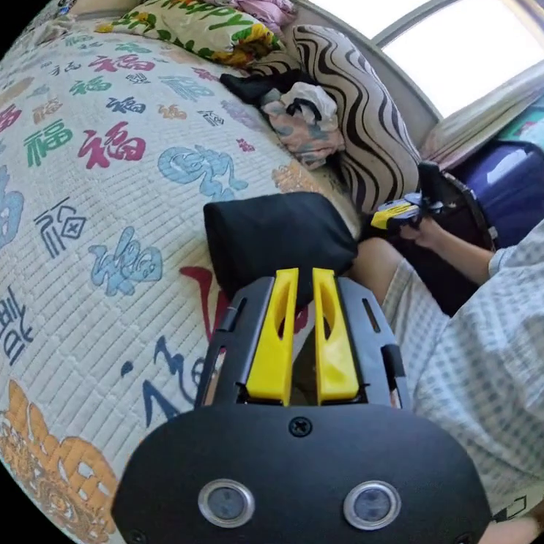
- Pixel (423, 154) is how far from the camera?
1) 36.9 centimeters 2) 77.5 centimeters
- 2
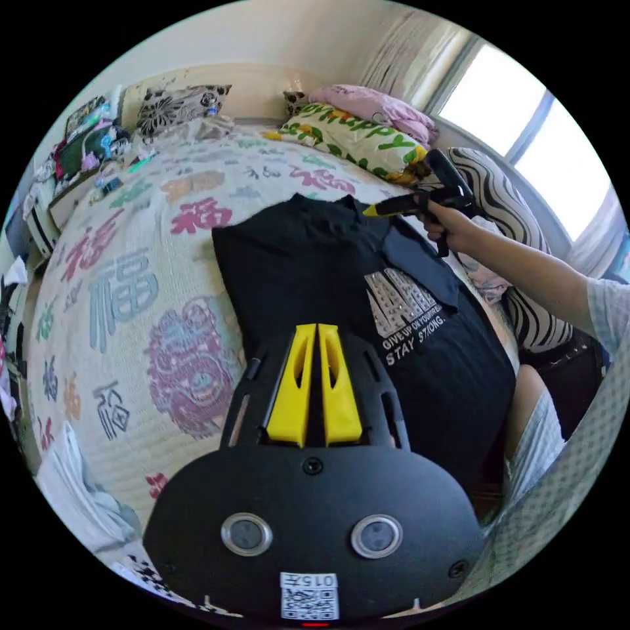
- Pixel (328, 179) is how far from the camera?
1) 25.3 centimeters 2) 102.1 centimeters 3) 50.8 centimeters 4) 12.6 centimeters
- 3
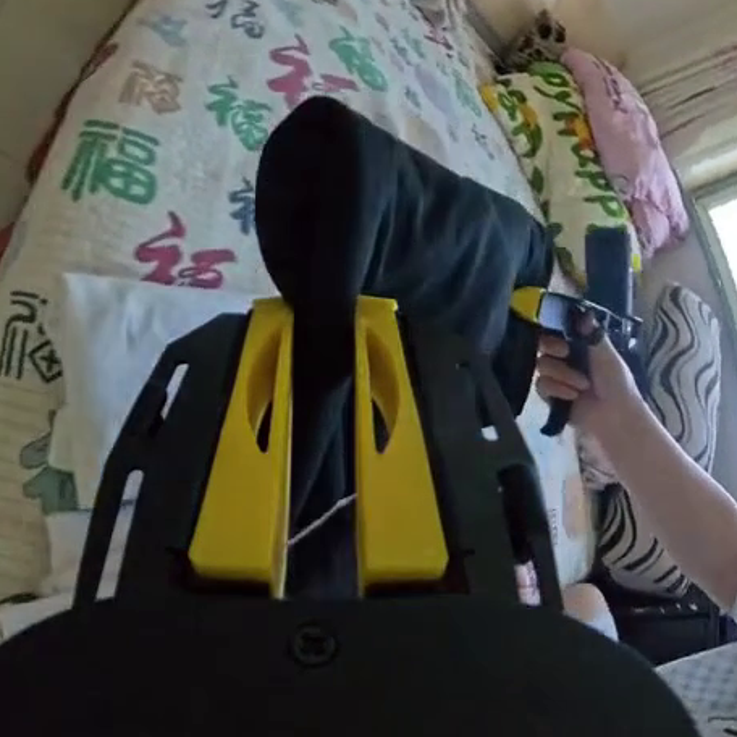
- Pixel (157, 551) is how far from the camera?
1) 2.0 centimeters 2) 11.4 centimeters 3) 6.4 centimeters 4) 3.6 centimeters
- 3
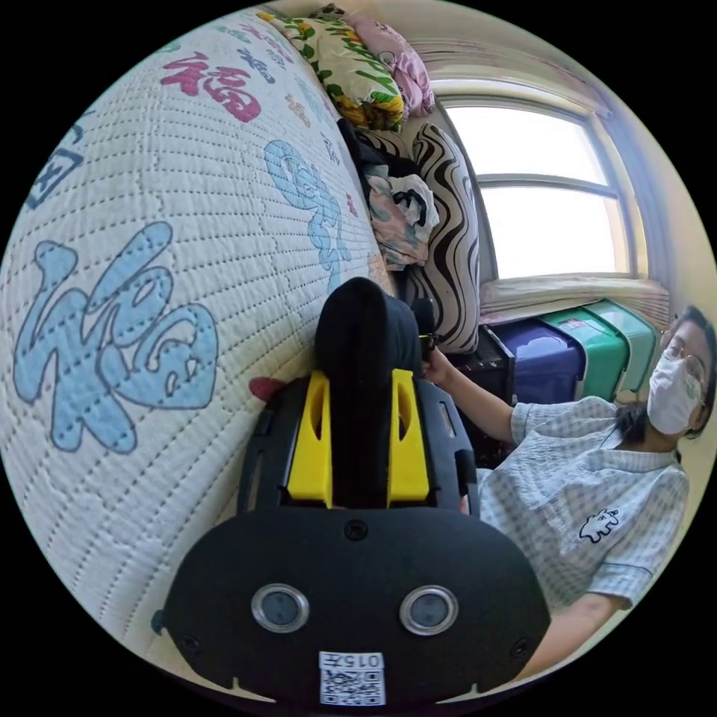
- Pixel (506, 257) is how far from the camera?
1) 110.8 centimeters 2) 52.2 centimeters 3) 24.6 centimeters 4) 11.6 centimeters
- 1
